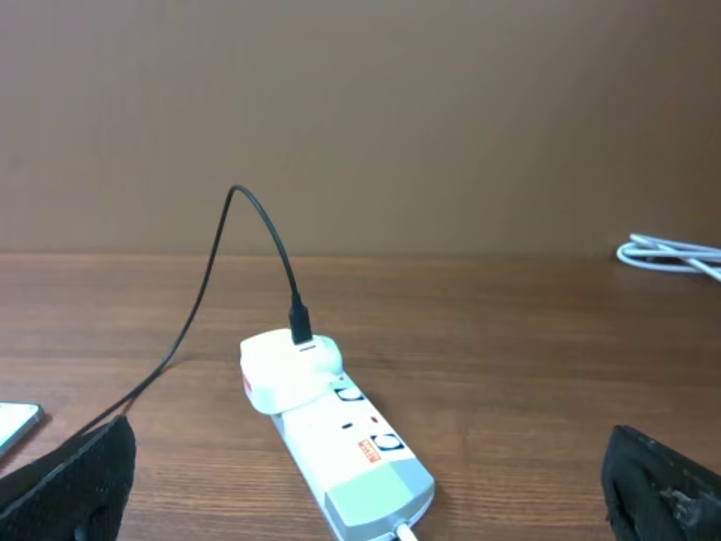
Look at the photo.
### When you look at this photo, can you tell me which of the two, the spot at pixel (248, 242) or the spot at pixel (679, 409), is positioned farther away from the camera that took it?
The spot at pixel (248, 242) is more distant.

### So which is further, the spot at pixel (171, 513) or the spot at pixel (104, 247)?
The spot at pixel (104, 247) is further away.

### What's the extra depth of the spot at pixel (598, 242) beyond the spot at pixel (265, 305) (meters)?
The spot at pixel (598, 242) is farther by 0.102 meters.

